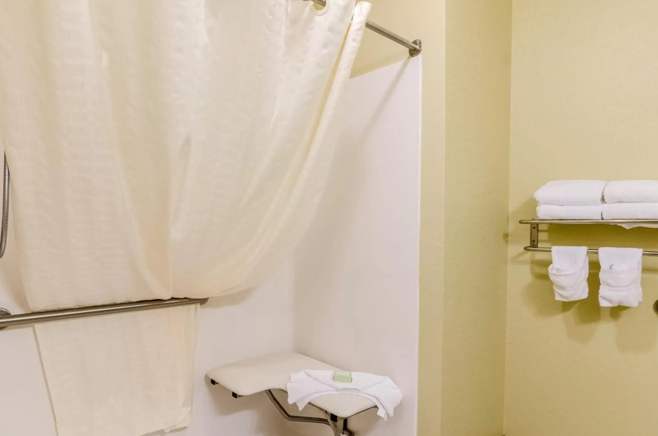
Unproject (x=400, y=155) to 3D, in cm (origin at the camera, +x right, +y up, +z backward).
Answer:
(26, 23, -152)

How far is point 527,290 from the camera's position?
5.51ft

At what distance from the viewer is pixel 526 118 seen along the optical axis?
1668 mm

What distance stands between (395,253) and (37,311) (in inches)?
45.3

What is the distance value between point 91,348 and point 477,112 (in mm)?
1545

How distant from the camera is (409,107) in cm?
149

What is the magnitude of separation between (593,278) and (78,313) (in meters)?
1.73

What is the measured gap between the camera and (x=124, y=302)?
4.48 feet

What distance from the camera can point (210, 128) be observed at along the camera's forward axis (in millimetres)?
1070

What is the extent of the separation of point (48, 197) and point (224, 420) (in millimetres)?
1176

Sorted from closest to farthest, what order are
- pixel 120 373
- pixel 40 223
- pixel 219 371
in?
pixel 40 223 → pixel 120 373 → pixel 219 371

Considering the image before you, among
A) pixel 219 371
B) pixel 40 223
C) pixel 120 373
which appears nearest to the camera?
pixel 40 223

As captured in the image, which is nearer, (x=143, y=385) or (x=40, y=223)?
(x=40, y=223)

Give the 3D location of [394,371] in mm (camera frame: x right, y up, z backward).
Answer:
(237, -552, -1543)

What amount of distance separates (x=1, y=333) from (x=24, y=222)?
469 mm

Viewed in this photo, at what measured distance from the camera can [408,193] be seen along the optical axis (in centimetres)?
149

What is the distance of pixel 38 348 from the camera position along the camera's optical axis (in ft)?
4.24

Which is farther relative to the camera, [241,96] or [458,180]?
[458,180]

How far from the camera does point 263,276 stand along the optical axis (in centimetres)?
145

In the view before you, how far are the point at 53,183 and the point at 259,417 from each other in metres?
1.34

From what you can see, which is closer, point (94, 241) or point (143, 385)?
point (94, 241)

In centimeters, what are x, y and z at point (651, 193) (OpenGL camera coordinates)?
(98, 8, -128)

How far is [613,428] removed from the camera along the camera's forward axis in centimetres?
149
